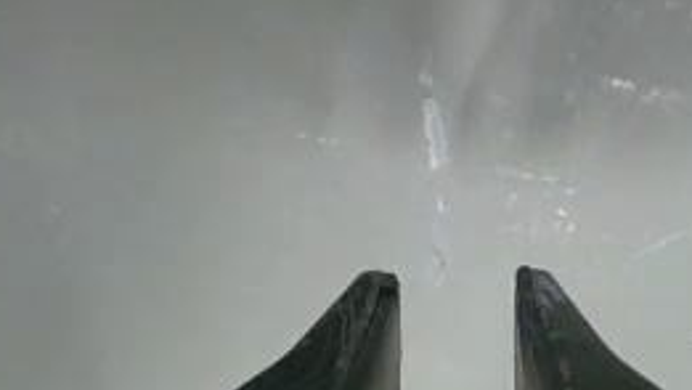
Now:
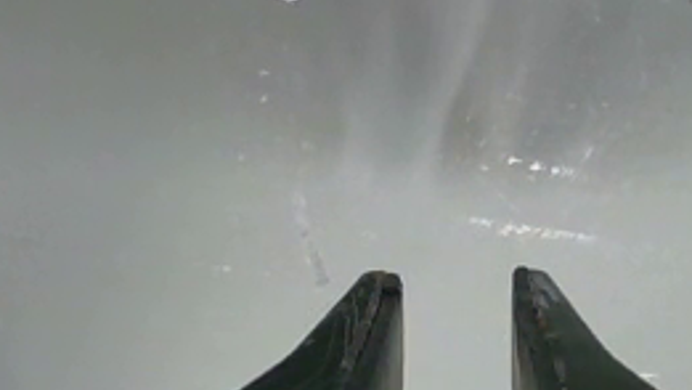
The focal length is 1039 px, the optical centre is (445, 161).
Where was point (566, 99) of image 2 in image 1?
out of view
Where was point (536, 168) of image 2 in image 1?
[690, 15]
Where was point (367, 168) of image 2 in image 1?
[499, 12]
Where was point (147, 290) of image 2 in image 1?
[238, 169]
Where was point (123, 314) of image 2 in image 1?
[209, 199]
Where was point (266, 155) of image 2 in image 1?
out of view
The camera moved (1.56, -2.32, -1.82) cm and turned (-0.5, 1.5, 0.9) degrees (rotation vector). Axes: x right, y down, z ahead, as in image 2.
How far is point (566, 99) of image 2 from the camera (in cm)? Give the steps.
In image 1: out of view, so can't triangulate
Depth ≈ 15.1 cm
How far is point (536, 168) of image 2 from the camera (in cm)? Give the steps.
In image 1: (690, 15)
Lens distortion: small
With the camera's turn undone = (690, 15) rotated by (0.5, -1.5, -0.9) degrees = (659, 3)
Shift in y = 3 - 168 = -165 px
Pixels from centre = 3 - 161 = -158 px
Depth = (focal length × move down - pixels from centre × move ahead) / shift = (1039 × (-2.32) - (-158) × (-1.82)) / (-165) = (-2410.48 - 287.56) / (-165) = -2698.04 / (-165) = 16.4 cm
